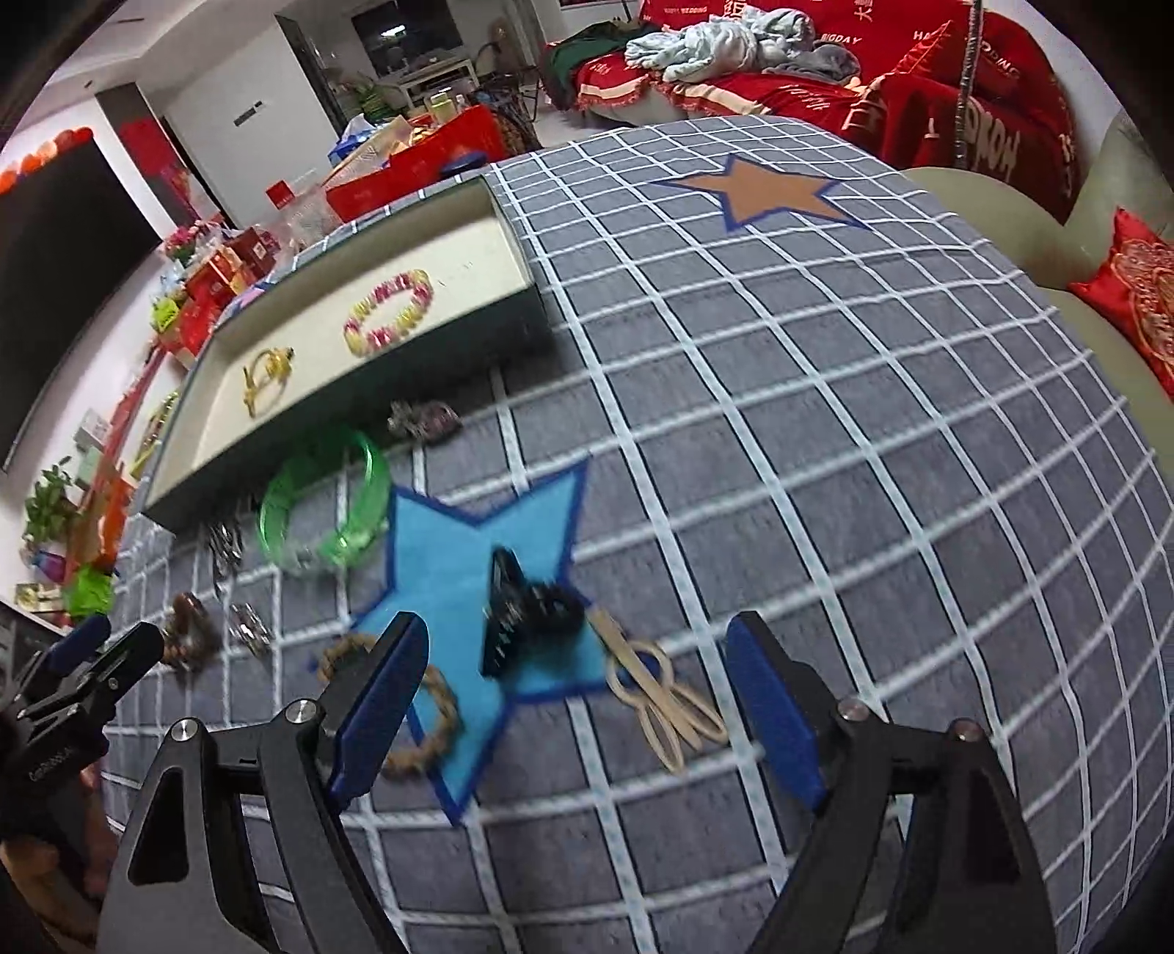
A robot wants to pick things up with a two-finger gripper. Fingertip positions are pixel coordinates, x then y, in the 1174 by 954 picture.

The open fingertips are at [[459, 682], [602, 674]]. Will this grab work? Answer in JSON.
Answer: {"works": false, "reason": "slips"}

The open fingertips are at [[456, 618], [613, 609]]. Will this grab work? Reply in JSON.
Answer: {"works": true}

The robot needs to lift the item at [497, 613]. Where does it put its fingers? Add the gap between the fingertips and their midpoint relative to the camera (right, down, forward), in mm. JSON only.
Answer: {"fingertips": [[467, 611], [606, 616]], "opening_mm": 47, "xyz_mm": [-13, 36, 140]}

